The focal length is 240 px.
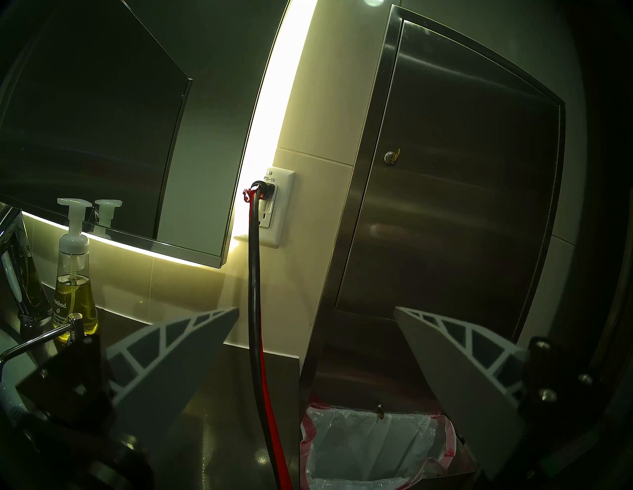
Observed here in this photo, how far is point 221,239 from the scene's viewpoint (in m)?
0.316

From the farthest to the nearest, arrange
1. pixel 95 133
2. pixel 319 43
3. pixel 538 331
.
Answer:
1. pixel 538 331
2. pixel 319 43
3. pixel 95 133

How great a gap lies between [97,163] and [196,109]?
17.0cm

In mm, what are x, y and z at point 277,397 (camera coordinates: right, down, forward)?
(-54, 215, 323)

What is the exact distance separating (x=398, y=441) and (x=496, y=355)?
660 mm

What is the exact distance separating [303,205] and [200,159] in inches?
6.31

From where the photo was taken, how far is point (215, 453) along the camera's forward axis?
0.802ft

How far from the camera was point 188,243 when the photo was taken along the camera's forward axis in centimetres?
31.5

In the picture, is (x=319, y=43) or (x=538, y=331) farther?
(x=538, y=331)

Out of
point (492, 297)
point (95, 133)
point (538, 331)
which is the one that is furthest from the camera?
point (538, 331)

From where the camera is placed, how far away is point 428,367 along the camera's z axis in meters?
0.082

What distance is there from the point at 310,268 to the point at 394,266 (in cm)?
13.9

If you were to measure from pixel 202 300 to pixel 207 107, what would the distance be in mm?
292

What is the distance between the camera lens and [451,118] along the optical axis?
1.197ft

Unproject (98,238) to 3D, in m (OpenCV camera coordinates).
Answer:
(-0.372, -0.013, 0.356)

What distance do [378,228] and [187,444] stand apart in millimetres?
399

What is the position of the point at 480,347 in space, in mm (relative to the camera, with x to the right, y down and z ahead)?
(53, 32, 70)

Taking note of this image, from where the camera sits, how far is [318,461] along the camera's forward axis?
494 millimetres

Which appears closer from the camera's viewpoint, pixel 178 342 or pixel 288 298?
pixel 178 342

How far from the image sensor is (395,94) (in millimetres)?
353

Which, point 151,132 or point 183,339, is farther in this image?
point 151,132

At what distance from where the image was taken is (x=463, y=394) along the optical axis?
63 millimetres

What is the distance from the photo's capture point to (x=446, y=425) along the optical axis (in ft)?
1.638
